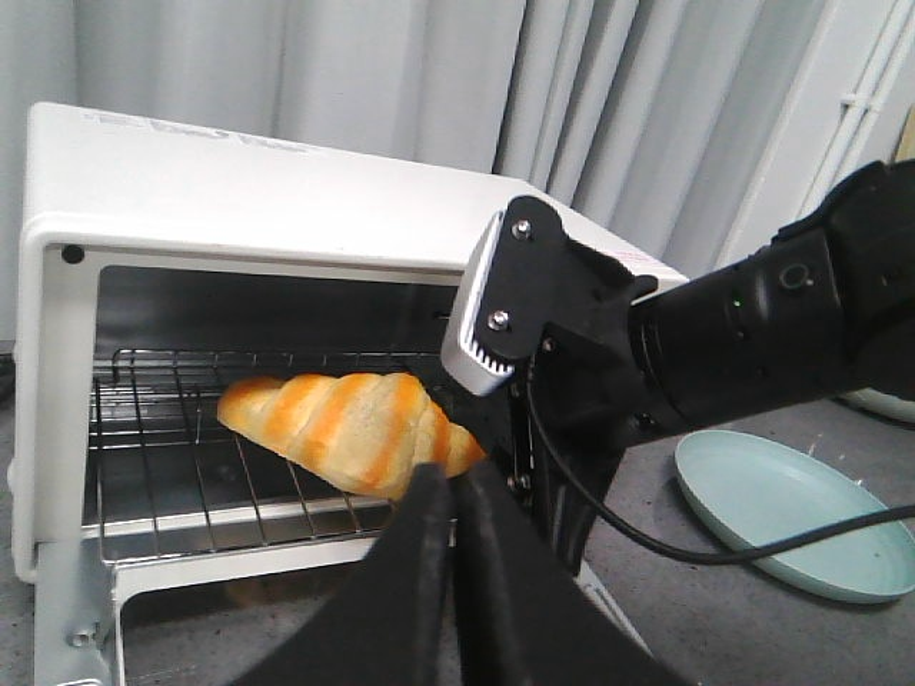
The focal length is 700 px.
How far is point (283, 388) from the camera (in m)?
0.378
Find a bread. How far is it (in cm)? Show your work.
Position in the image: (358, 429)
Edge pixels: (242, 435), (471, 435)
Size in pixels = 471 - 242 = 229 px
Actual size ≈ 12.4 cm
Depth = focal length · actual size / size in pixels = 700 · 12.4 / 229 = 37.9 cm
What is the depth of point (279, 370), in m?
0.543
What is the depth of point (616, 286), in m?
0.279
